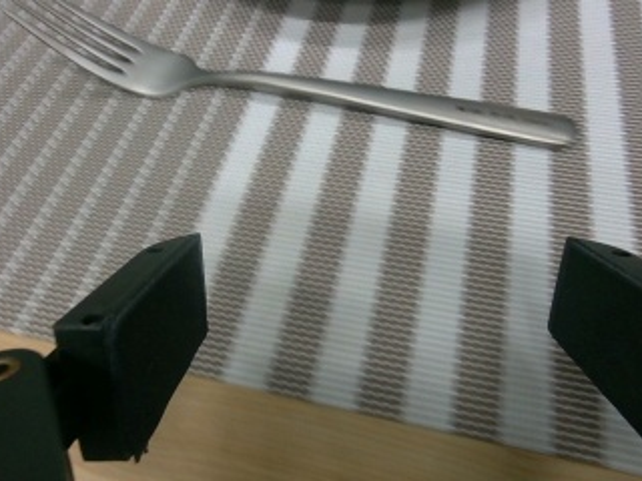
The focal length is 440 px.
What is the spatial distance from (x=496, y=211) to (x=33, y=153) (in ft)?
0.507

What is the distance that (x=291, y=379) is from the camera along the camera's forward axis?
0.109 meters

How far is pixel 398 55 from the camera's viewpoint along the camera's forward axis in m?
0.160

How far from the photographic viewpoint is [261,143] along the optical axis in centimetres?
14.6

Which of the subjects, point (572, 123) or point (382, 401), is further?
point (572, 123)

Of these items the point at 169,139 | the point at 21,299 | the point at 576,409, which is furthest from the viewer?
the point at 169,139

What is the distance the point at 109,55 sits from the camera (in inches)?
6.57

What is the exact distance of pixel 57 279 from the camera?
5.06 inches

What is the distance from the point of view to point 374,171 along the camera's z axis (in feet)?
0.448

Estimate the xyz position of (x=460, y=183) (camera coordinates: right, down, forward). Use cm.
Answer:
(4.3, -1.7, 13.2)

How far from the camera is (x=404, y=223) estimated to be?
0.127m

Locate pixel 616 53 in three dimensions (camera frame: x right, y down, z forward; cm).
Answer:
(10.6, -6.7, 15.1)

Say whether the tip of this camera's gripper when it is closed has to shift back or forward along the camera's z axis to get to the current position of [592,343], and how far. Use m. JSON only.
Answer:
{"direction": "back", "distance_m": 0.032}

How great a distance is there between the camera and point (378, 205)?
0.131 m

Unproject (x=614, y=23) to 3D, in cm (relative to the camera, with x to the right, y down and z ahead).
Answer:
(11.0, -8.2, 15.9)

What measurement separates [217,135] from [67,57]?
0.079 meters

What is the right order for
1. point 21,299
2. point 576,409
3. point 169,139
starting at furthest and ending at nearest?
1. point 169,139
2. point 21,299
3. point 576,409

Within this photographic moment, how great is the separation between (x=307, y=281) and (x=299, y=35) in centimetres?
10.3

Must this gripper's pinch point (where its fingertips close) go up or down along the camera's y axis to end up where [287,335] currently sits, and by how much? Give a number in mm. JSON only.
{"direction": "down", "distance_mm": 19}

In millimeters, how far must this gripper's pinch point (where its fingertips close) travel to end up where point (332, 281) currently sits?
13

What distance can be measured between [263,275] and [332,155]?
0.046 metres

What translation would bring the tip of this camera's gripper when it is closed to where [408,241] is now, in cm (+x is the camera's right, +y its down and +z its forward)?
(1.3, -0.6, 1.2)

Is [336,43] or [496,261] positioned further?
[336,43]

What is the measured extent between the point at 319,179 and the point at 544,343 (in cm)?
7.8

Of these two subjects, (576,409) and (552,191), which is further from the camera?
(552,191)

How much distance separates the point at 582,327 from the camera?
0.270ft

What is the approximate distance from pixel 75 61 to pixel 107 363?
14.1 centimetres
